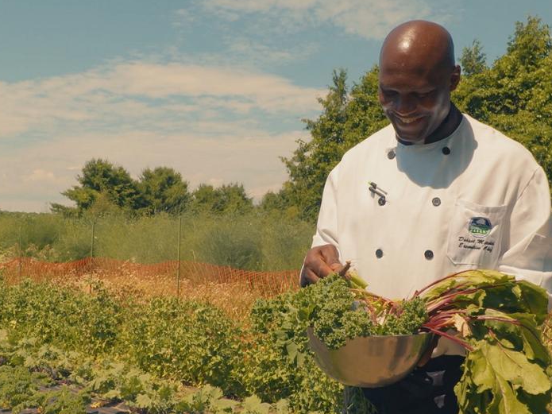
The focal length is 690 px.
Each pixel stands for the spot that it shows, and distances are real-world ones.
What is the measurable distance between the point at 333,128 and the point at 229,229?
9192 millimetres

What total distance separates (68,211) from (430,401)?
1639 inches

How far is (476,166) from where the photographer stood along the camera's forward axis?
231cm

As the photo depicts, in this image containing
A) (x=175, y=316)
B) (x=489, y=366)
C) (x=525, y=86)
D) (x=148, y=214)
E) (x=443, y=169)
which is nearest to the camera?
(x=489, y=366)

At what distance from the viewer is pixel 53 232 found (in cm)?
2223

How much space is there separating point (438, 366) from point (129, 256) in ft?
51.1

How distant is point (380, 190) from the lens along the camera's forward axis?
2429 mm

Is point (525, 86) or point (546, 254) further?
point (525, 86)

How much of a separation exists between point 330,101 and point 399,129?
21481mm

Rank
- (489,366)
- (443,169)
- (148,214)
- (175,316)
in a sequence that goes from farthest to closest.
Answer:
(148,214) > (175,316) > (443,169) > (489,366)

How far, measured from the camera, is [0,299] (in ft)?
32.7

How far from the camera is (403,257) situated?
232 centimetres

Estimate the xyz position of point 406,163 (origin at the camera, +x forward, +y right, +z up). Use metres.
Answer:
(2.42, 0.45, 0.15)

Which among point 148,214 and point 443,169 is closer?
point 443,169

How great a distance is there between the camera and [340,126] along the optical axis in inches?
895

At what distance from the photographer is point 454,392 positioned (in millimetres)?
2090

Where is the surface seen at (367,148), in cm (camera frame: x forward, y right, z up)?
(261, 34, 22)

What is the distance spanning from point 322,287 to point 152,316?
5600 millimetres

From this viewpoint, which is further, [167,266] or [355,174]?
[167,266]

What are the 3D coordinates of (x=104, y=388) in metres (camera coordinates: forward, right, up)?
(6.09, -1.52, -1.61)

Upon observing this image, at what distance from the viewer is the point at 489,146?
2.33 meters

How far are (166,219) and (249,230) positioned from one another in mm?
5042

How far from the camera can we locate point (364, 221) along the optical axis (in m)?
2.44
